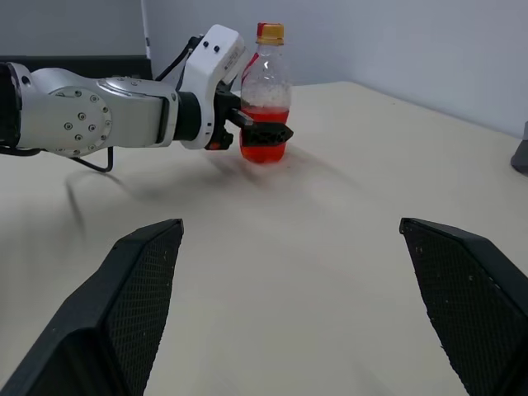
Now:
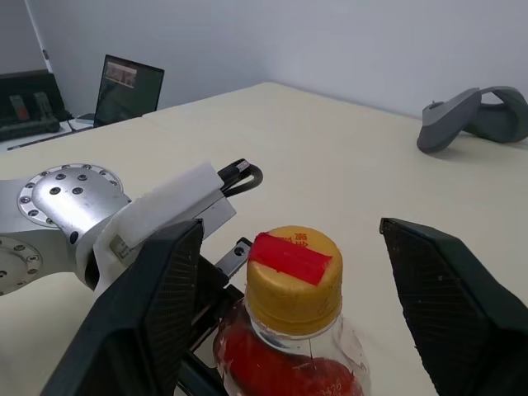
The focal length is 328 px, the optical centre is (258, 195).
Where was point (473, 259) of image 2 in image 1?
on the gripper
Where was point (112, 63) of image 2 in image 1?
hidden
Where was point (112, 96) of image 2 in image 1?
hidden
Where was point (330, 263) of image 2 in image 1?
moved
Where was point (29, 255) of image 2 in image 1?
moved
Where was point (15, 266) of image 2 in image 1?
moved
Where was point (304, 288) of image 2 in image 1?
moved
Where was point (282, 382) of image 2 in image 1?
moved
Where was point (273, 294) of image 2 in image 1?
moved
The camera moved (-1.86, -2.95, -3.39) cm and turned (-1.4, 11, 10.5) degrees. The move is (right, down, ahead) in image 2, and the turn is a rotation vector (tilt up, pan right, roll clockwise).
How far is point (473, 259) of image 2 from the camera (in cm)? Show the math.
Same point in image 1: it moves with the camera, so can't triangulate
Depth by eye ≈ 7.1 cm
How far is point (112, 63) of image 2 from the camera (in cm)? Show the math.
Same point in image 1: hidden, so can't triangulate
Depth by eye ≈ 98.7 cm
